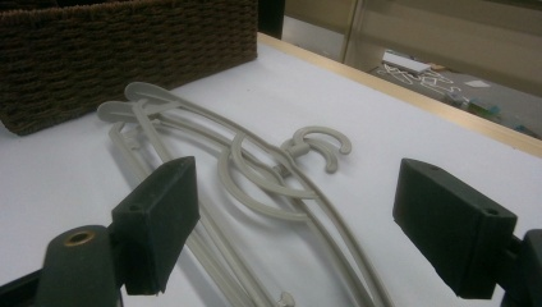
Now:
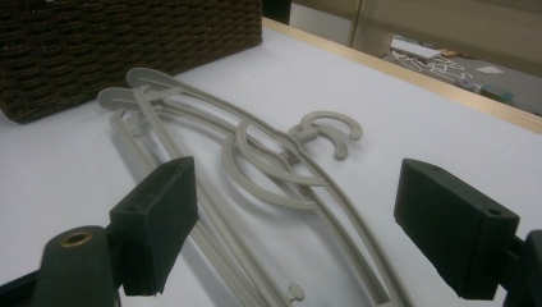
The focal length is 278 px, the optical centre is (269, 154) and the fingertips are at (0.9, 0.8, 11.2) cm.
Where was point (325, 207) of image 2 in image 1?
[316, 219]
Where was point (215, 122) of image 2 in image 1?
[211, 136]
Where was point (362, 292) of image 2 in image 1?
[350, 300]
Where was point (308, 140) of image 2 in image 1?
[300, 154]
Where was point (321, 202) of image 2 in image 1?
[312, 215]
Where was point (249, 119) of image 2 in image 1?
[244, 133]
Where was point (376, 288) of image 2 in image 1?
[363, 297]
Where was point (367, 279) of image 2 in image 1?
[354, 288]
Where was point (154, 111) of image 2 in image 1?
[151, 125]
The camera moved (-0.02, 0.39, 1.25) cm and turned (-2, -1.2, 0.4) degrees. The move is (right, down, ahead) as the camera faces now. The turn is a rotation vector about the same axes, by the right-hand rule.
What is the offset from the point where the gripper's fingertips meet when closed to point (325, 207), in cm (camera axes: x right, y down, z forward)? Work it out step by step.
In image 1: (316, 219)
Lens distortion: small
Without the rotation = (316, 219) rotated by (2, 1.2, -0.4) degrees = (322, 209)
Parallax in x = 322 − 325 = -3 px, too small to triangulate
Estimated depth ≈ 22.0 cm
Right of the camera = (x − centre x) × depth / focal length = (325 − 269) × 22.0 / 278 = 4.4 cm
Down from the camera = (y − centre y) × depth / focal length = (207 − 154) × 22.0 / 278 = 4.2 cm
From the fingertips = (right, down, depth) − fingertips = (4.4, 4.2, 22.0) − (0.9, 0.8, 11.2) = (3.5, 3.4, 10.8) cm
Between the fingers? no
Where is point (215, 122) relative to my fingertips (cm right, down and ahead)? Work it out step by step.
In image 1: (211, 136)
Lens distortion: small
Without the rotation = (211, 136) rotated by (2, 1.2, -0.4) degrees = (217, 127)
Parallax in y = 127 − 122 = 5 px, too small to triangulate
Estimated depth ≈ 30.4 cm
Right of the camera = (x − centre x) × depth / focal length = (215 − 269) × 30.4 / 278 = -5.9 cm
Down from the camera = (y − centre y) × depth / focal length = (122 − 154) × 30.4 / 278 = -3.5 cm
From the fingertips = (right, down, depth) − fingertips = (-5.9, -3.5, 30.4) − (0.9, 0.8, 11.2) = (-6.8, -4.3, 19.2) cm
Between the fingers? no
